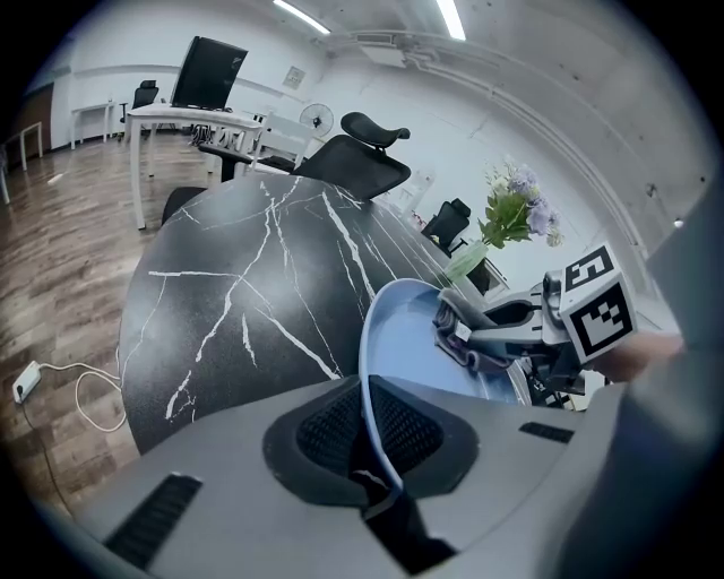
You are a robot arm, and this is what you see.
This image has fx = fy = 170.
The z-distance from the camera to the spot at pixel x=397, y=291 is 17 centimetres.
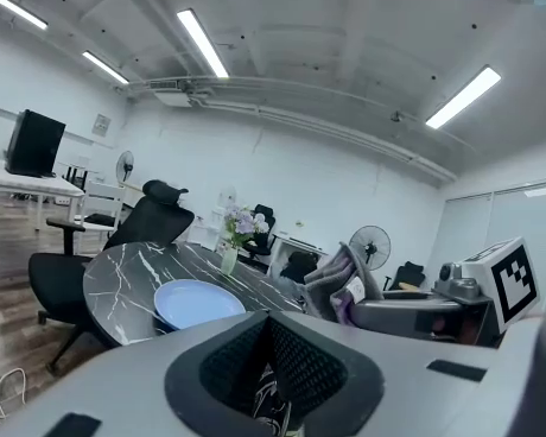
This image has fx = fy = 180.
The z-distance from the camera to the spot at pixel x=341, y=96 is 274 centimetres.
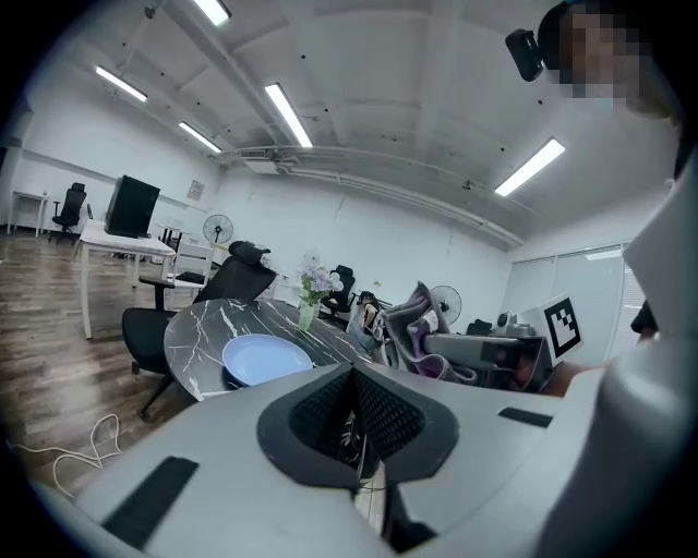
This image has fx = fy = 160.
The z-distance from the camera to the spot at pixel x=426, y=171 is 265 centimetres.
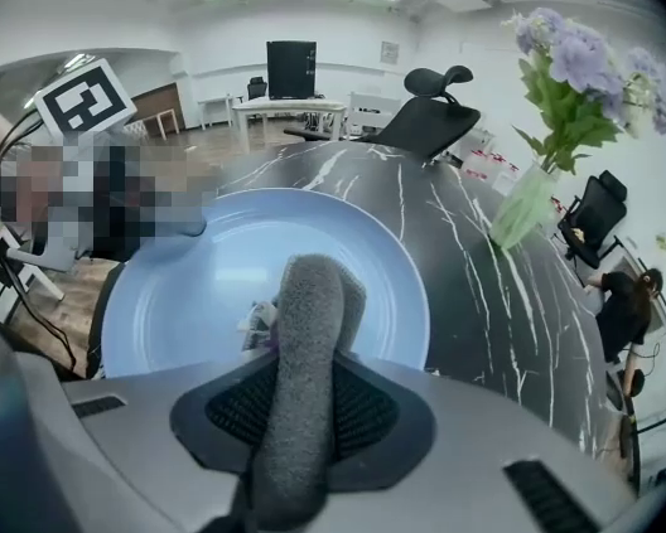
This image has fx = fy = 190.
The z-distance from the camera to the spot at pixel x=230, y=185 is 27 centimetres.
